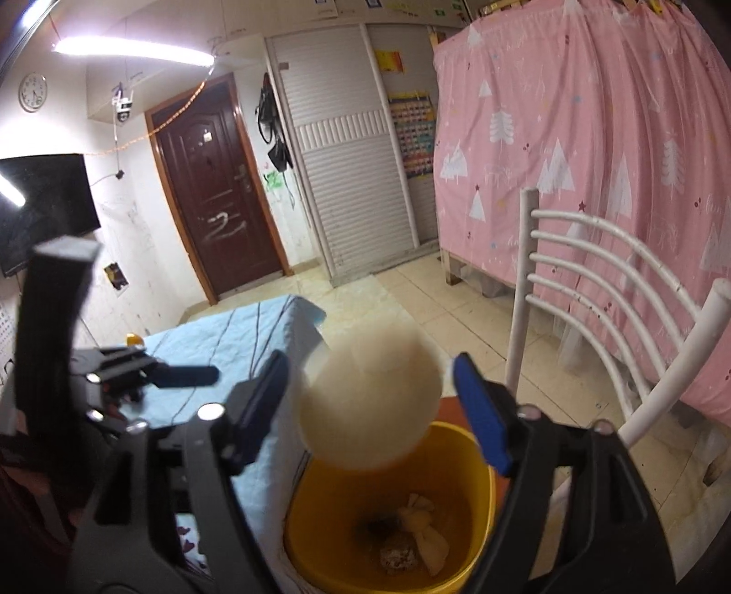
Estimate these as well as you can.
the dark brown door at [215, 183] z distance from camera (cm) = 208.6
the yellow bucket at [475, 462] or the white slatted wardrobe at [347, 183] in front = yellow bucket
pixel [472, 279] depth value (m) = 1.646
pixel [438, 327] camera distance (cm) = 143.1
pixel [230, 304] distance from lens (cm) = 233.6
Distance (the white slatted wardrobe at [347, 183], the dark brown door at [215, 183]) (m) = 1.243
